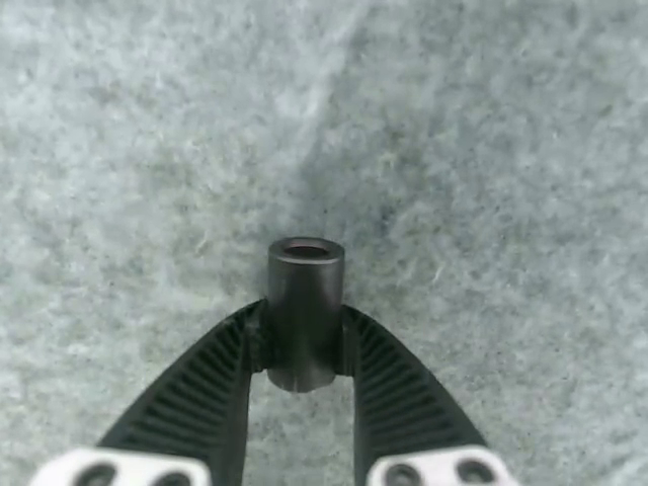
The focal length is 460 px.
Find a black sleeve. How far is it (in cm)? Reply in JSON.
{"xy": [306, 274], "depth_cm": 10.5}
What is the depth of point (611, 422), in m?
0.139
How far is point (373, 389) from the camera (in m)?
0.094
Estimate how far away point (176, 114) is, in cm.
11.6
